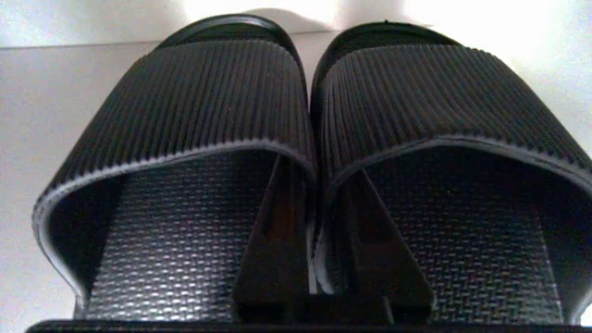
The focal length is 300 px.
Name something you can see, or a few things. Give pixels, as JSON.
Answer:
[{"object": "black slippers", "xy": [204, 120]}]

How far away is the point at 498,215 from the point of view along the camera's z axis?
0.189 metres
